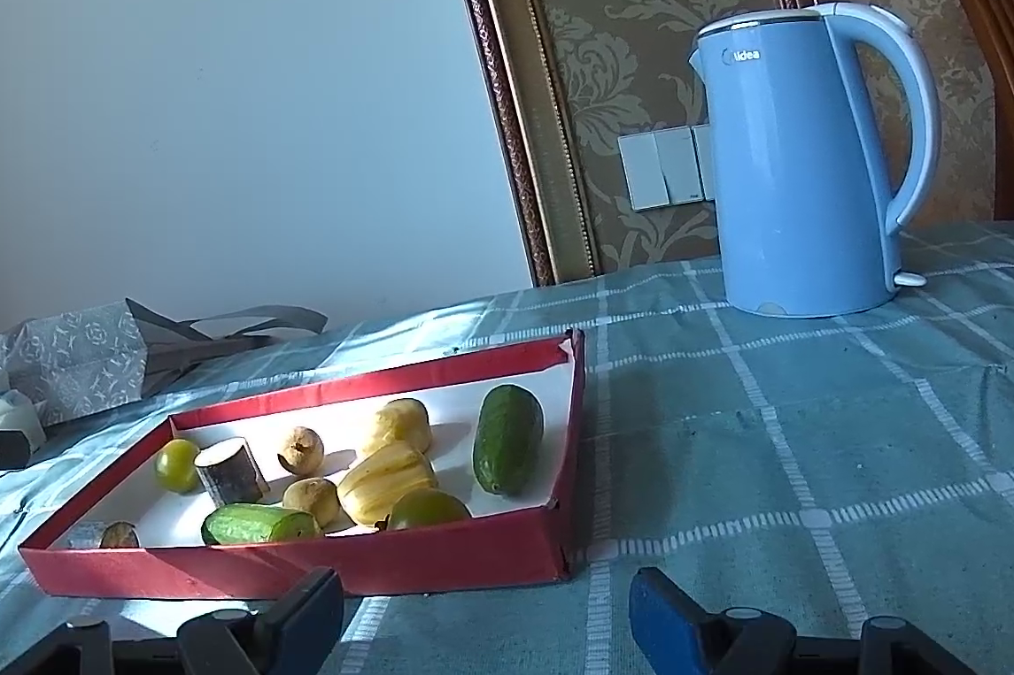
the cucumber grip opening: 3.1 centimeters
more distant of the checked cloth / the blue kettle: the blue kettle
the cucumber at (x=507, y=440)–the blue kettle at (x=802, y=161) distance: 30.8 centimeters
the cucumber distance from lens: 30.4 centimeters
